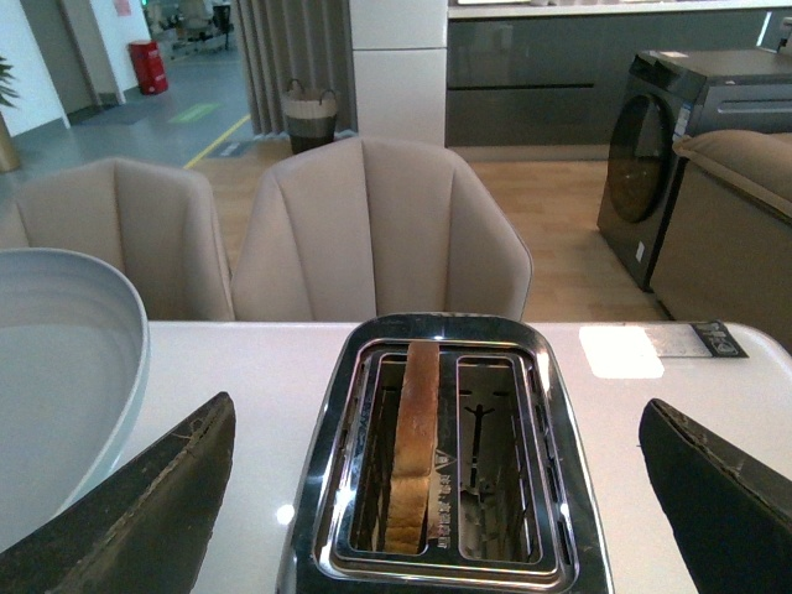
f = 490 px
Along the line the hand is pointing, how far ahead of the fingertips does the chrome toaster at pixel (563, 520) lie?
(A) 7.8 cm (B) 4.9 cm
(A) 7.8 cm
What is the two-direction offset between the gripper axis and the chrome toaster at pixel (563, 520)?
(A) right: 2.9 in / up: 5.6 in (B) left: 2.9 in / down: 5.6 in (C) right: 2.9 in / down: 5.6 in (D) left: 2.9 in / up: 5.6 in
(C) right: 2.9 in / down: 5.6 in
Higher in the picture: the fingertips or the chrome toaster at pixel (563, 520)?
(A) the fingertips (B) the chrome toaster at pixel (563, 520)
(A) the fingertips
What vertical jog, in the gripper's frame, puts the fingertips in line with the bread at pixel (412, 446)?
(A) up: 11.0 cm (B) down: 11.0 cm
(B) down: 11.0 cm
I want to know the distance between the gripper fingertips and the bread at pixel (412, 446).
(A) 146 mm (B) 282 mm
(A) 146 mm
